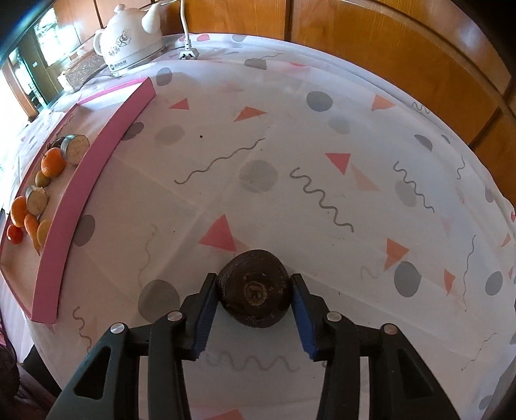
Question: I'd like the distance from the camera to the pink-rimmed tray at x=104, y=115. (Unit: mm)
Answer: roughly 192 mm

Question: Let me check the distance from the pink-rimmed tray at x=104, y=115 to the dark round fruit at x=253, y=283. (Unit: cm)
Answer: roughly 29.9 cm

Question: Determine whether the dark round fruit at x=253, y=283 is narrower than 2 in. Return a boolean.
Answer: true

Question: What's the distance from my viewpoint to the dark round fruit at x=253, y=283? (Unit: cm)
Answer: roughly 10.2 cm

